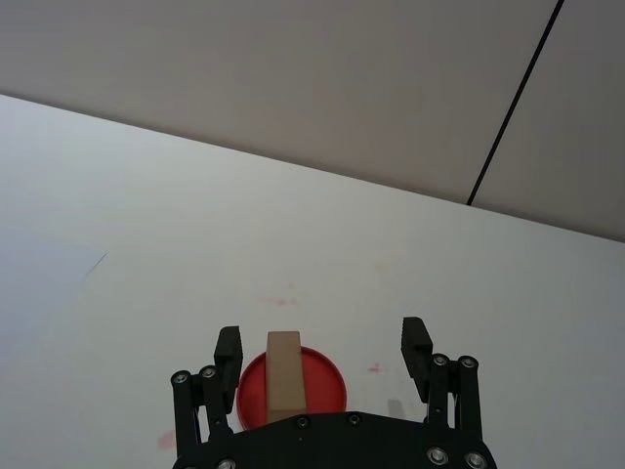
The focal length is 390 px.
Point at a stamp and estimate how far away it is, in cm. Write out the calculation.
Position in the image: (284, 375)
Opposite edges: (265, 377), (302, 376)
Size in pixels = √((302 - 265)² + (377 - 376)²) = 37 px
Physical size ≈ 2.0 cm
Distance from the camera = focal length × physical size / size in pixels = 390 × 2.0 / 37 = 21.1 cm
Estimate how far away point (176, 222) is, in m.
0.34
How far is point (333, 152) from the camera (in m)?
0.42
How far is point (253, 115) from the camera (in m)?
0.42
